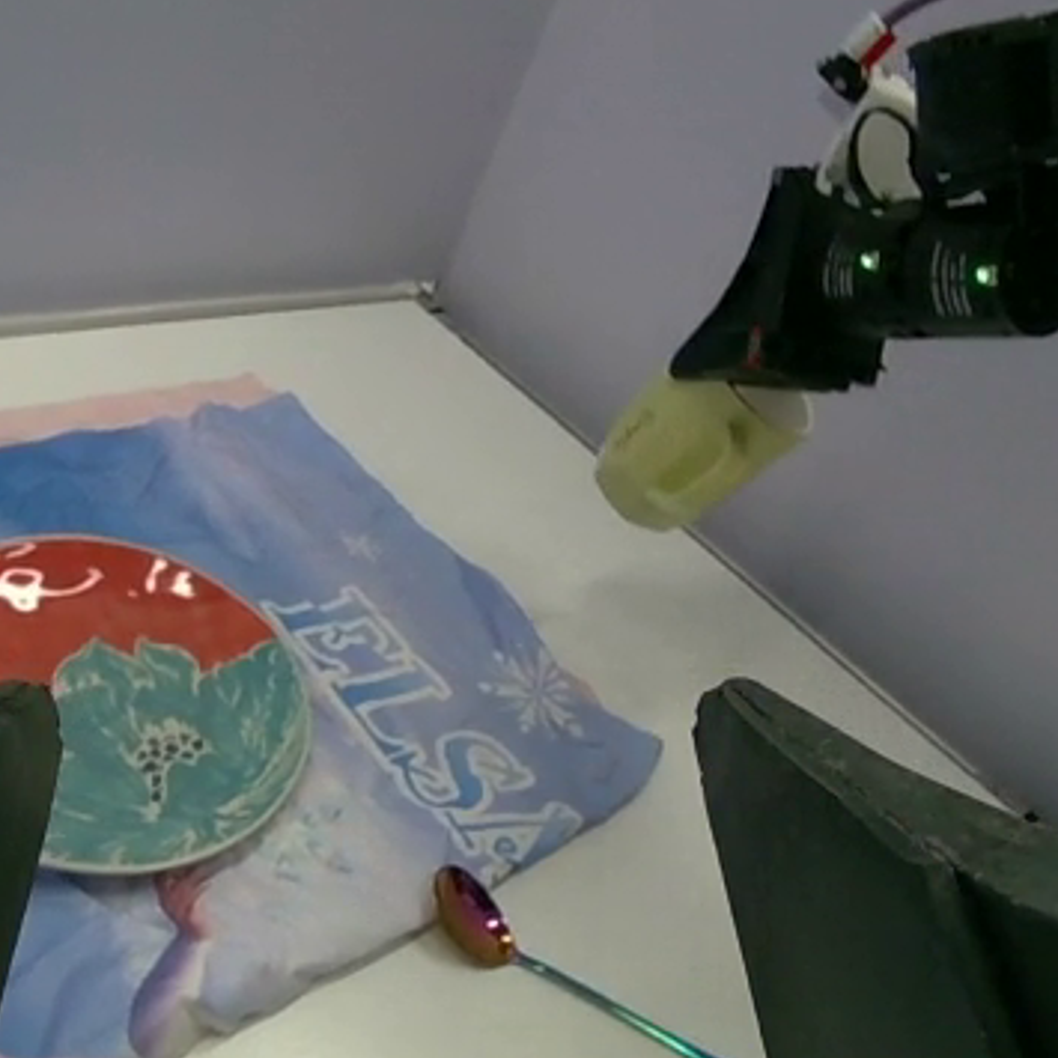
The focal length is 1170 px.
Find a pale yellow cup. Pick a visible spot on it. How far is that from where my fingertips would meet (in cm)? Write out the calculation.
Where the fingertips would meet: pixel (376, 692), depth ≈ 14.9 cm
Pale yellow cup: pixel (689, 442), depth ≈ 63.8 cm
Ahead = object depth - fingertip depth = 63.8 - 14.9 = 48.9 cm
Right of the fingertips ≈ 15.2 cm
Down from the fingertips ≈ -8.3 cm
Total distance = √(ahead² + right² + down²) = √(48.9² + 15.2² + (-8.3)²) = 51.9 cm
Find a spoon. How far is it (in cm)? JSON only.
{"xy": [478, 928], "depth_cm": 54.0}
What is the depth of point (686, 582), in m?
0.867
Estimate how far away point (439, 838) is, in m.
0.589
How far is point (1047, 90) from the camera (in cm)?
43.5
